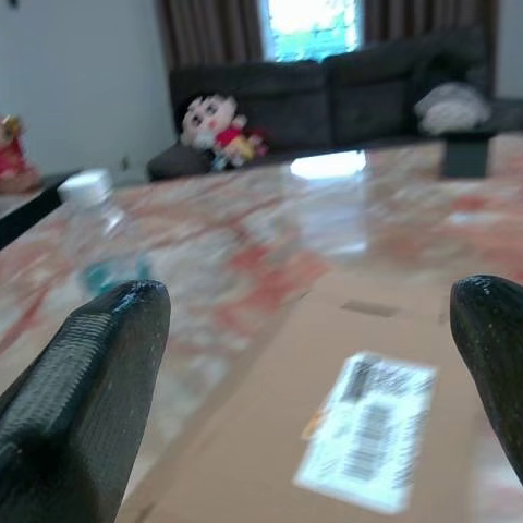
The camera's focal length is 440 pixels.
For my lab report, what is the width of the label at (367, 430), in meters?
0.055 m or so.
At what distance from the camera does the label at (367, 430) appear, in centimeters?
I'd estimate 23.9 cm.
